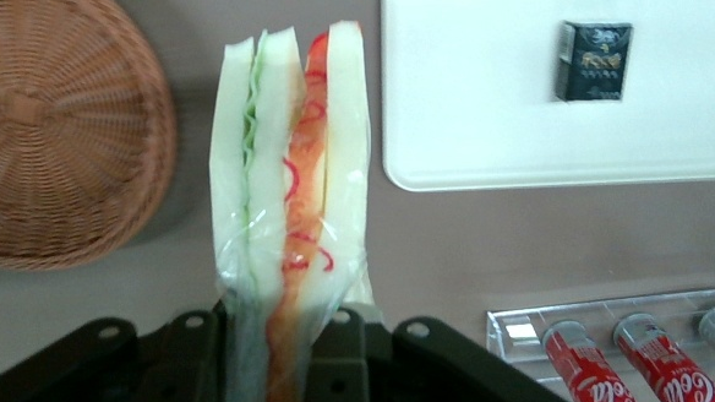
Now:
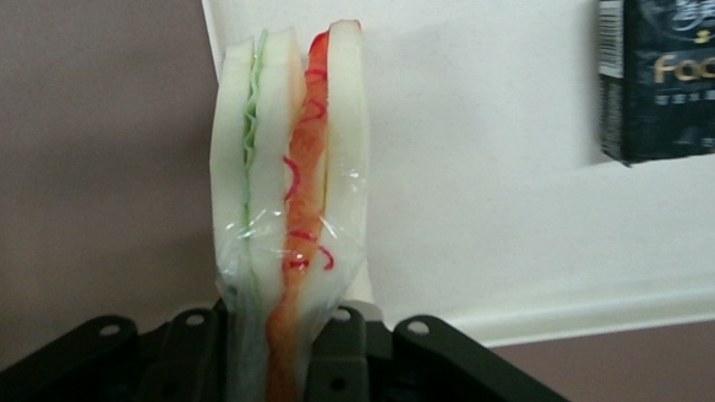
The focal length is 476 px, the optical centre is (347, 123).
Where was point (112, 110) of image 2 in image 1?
hidden
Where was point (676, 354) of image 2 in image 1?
[577, 202]
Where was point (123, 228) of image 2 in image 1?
hidden
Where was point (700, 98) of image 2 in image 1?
[600, 73]
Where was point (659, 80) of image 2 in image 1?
[583, 63]
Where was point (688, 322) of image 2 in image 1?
[585, 186]
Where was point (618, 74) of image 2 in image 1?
[568, 60]
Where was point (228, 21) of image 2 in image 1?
[388, 12]
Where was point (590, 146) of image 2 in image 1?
[550, 92]
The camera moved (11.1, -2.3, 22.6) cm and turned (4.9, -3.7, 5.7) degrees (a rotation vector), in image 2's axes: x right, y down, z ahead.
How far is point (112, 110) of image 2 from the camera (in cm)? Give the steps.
Match in image 1: hidden, so can't triangulate
Depth ≈ 22.3 cm
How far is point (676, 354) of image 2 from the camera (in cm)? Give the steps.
Match in image 1: (577, 202)
Lens distortion: small
Without the rotation = (577, 202) rotated by (-4.9, 3.7, -5.7) degrees = (630, 222)
Disparity in y = 222 − 354 = -132 px
Pixels from centre = 222 − 123 = 99 px
Depth = (focal length × move down − pixels from centre × move ahead) ÷ disparity = (476 × (-2.3) − 99 × 22.6) ÷ (-132) = (-1094.8 − 2237.4) ÷ (-132) = -3332.2 ÷ (-132) = 25.2 cm
